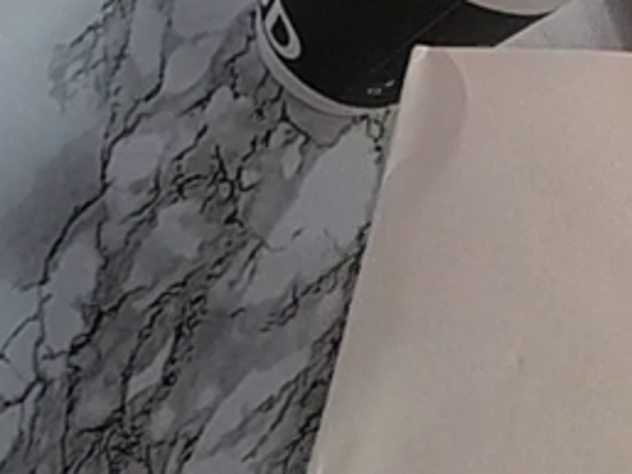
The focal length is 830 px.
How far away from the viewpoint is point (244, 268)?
25.6cm

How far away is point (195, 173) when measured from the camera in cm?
25.8

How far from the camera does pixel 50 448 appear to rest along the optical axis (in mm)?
218

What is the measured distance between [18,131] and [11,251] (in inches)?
1.48

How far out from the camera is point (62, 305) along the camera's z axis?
23.0 centimetres

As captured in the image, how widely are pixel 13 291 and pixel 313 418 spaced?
0.098 metres

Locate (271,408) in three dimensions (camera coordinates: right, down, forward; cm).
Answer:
(-1.3, 5.2, 24.7)

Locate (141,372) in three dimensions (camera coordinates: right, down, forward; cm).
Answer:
(-5.0, 3.9, 23.4)

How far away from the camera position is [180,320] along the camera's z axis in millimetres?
243

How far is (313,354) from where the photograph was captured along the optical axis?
0.257 metres

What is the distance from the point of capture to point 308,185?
0.893 ft

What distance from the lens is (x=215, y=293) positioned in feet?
0.818

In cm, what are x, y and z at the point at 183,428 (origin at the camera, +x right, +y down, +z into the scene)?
(-3.8, 5.6, 23.5)

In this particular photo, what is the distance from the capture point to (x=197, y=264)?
0.819ft
